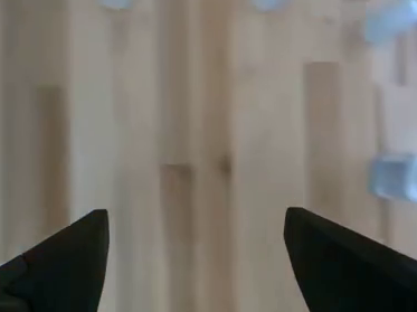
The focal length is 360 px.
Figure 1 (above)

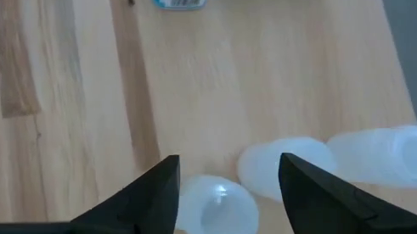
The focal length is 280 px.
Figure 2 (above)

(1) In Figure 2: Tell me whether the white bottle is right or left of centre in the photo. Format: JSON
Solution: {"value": "right"}
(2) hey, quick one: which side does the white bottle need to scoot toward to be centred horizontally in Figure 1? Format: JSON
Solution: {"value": "left"}
